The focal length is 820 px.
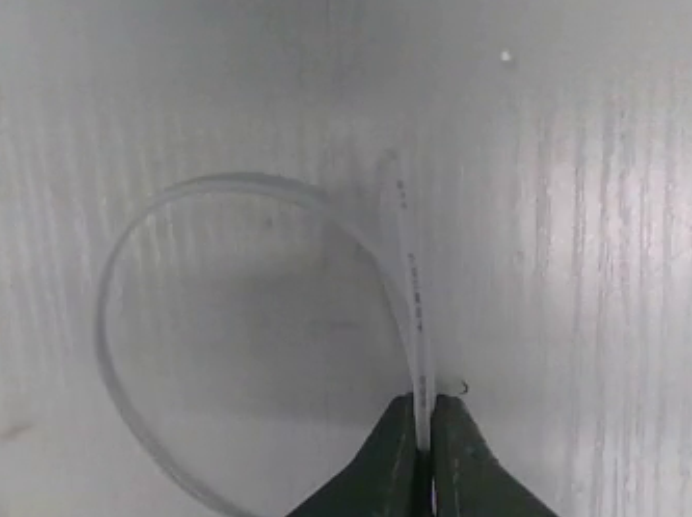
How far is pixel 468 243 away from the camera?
0.462 feet

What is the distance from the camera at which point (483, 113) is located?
0.451ft

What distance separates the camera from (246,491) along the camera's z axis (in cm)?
15.2

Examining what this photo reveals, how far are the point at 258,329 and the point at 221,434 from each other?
0.021 meters

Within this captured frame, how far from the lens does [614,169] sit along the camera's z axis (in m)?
0.136

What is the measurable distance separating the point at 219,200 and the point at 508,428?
0.214ft

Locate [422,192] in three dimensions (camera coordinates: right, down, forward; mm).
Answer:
(13, -11, 141)

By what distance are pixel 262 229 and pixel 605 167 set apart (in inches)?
2.36

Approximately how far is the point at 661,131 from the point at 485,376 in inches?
2.05

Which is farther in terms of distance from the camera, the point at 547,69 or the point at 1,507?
the point at 1,507

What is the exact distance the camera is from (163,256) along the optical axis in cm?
14.7

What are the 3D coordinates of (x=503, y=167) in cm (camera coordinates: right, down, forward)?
(2.7, -1.5, 13.8)

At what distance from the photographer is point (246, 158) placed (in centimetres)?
14.3

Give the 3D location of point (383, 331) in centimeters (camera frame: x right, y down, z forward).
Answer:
(0.7, 1.3, 14.5)

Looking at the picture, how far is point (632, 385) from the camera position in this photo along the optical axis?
141mm

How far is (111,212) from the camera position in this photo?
0.482 ft

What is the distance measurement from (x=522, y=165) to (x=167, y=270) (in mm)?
64

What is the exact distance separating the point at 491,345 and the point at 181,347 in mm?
55

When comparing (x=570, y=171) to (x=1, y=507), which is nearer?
(x=570, y=171)

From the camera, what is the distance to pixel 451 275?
142 millimetres
